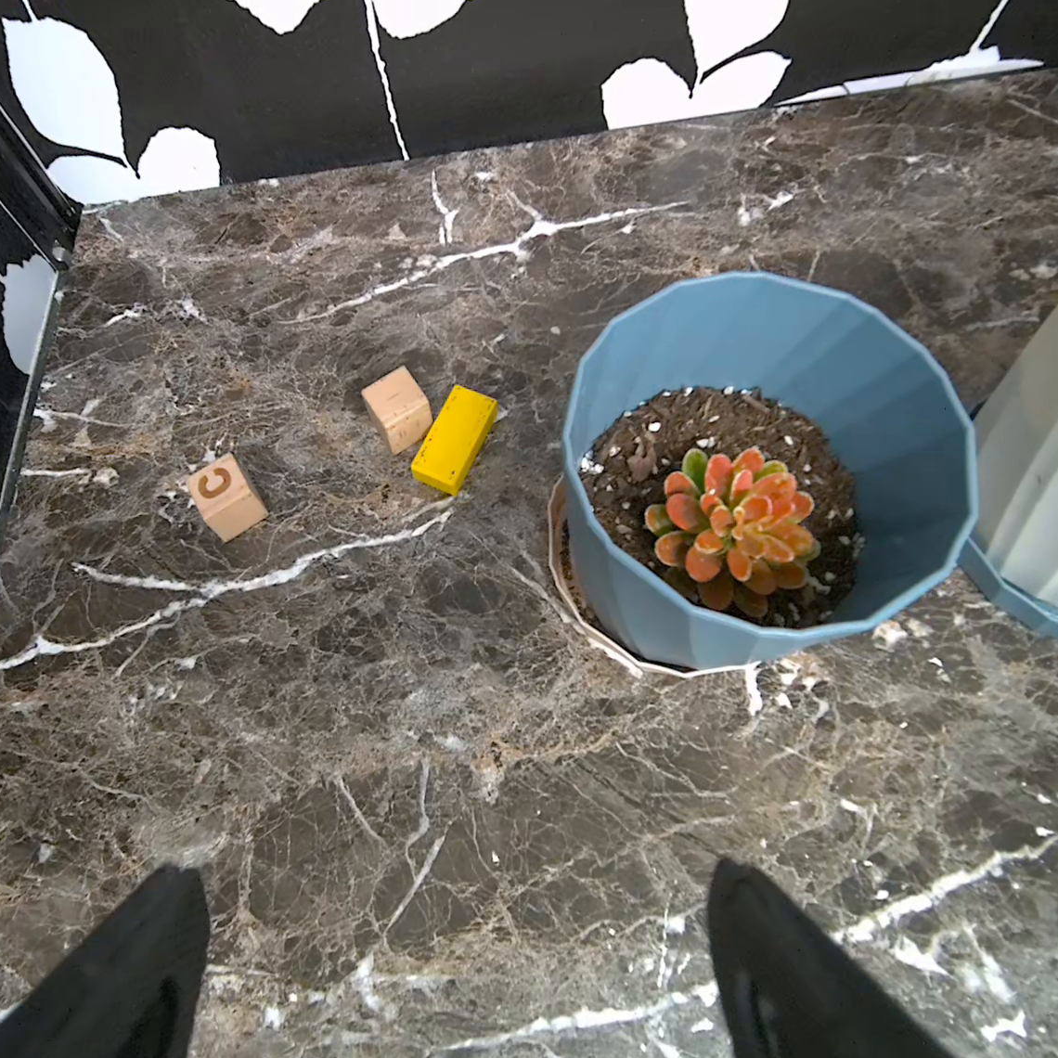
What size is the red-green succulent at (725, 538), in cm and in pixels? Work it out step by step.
Real size ≈ 5.4 cm
Opposite edges: (688, 576), (790, 474)
Apparent size = √((790 − 688)² + (576 − 474)²) = 144 px
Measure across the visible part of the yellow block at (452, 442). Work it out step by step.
Real size ≈ 6.0 cm
Opposite edges: (431, 486), (477, 393)
Apparent size = √((477 − 431)² + (486 − 393)²) = 104 px
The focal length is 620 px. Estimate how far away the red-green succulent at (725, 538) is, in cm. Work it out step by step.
Depth = focal length × real size / apparent size = 620 × 5.4 / 144 = 23.2 cm
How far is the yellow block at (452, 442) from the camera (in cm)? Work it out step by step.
Depth = focal length × real size / apparent size = 620 × 6.0 / 104 = 35.8 cm
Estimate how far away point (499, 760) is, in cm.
30.5
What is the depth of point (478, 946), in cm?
27.6
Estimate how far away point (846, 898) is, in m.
0.268
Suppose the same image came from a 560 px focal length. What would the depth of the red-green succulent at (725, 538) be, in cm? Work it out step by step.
Depth = focal length × real size / apparent size = 560 × 5.4 / 144 = 21.0 cm
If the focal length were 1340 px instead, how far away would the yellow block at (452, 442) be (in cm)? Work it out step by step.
Depth = focal length × real size / apparent size = 1340 × 6.0 / 104 = 77.3 cm
